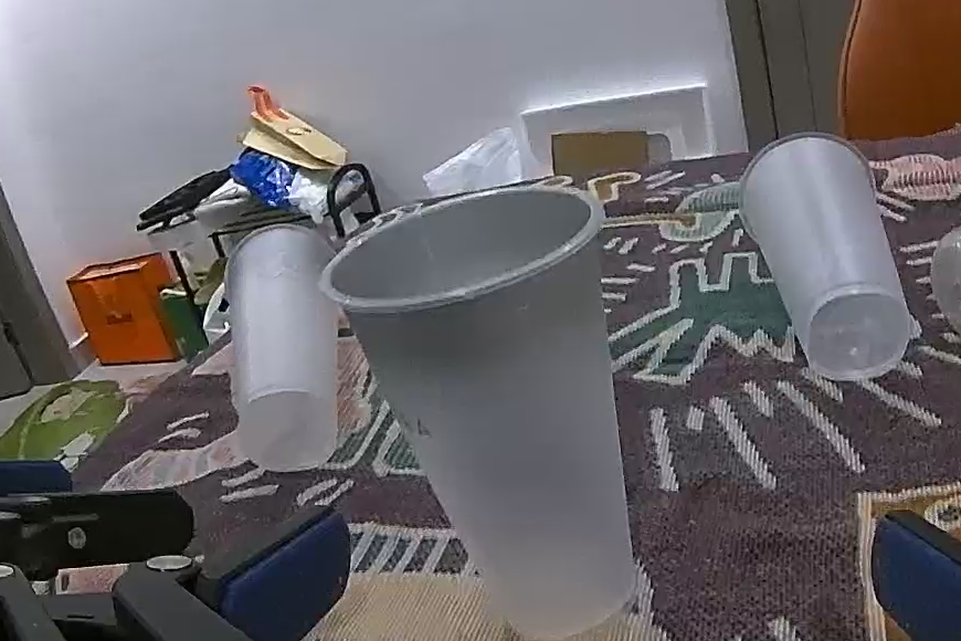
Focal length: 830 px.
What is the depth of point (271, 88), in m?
2.033
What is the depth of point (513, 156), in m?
1.859
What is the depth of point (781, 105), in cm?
182.1
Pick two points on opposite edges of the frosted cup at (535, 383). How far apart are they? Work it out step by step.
Actual size: about 14.4 cm
Opposite edges: (438, 203), (636, 571)
Apparent size = sqrt((636 - 438)^2 + (571 - 203)^2) = 418 px
